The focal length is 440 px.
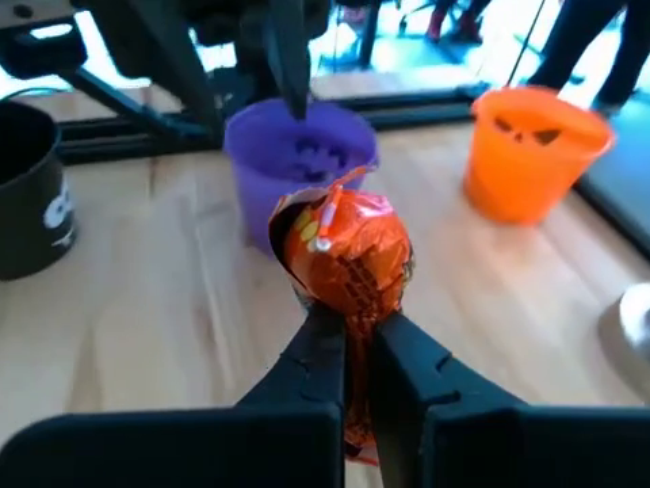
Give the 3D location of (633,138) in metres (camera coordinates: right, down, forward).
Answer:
(1.791, -0.610, 2.551)

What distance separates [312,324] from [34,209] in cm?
38.8

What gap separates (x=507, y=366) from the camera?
1.337 feet

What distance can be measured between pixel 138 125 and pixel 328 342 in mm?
525

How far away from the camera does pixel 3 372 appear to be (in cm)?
35.4

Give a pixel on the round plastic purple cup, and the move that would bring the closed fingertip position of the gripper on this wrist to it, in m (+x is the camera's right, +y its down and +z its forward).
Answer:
(302, 160), offset (-0.035, -0.114, 0.396)

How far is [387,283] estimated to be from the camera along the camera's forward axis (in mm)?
94

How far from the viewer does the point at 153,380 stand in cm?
36.3

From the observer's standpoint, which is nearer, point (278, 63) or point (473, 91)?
point (278, 63)

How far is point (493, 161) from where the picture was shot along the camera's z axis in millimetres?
501

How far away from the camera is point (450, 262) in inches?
19.35

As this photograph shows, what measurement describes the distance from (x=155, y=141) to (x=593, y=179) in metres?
0.589

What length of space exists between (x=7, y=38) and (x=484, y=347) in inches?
16.26

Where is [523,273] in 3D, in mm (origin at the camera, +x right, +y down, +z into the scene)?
(221, 33, 491)

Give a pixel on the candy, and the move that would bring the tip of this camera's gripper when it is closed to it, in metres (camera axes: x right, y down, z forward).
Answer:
(345, 258), offset (-0.005, -0.016, -0.017)

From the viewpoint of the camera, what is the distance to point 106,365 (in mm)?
368

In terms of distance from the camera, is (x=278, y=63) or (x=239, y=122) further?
(x=239, y=122)

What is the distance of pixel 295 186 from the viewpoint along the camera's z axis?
1.264 ft

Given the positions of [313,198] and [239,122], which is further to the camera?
[239,122]
